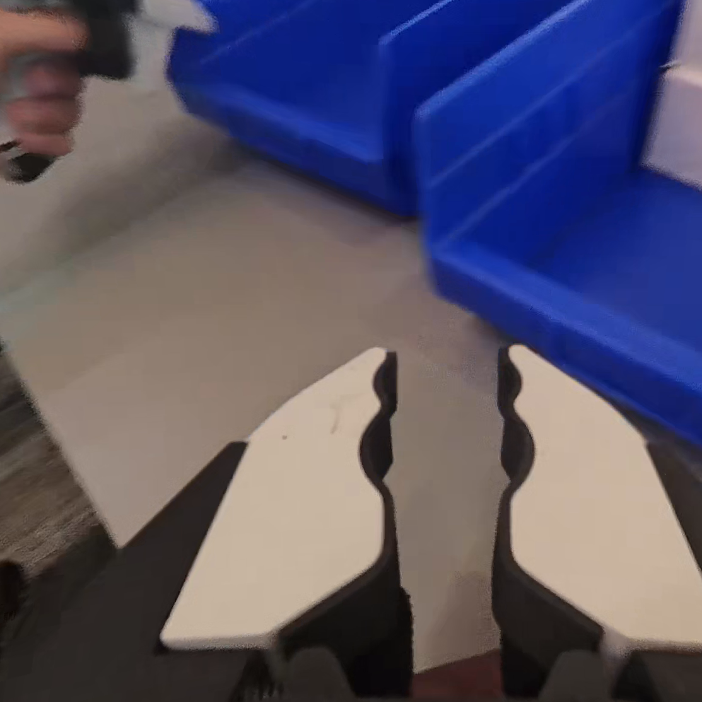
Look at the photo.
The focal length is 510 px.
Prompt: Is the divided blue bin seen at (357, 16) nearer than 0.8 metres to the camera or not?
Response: Yes.

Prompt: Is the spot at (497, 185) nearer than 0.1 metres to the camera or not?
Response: No.

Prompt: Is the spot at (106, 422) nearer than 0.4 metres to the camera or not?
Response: Yes.

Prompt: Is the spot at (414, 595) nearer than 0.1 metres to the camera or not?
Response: No.

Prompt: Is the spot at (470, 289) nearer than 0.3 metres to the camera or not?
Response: Yes.

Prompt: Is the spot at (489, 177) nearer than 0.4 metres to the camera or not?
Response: Yes.

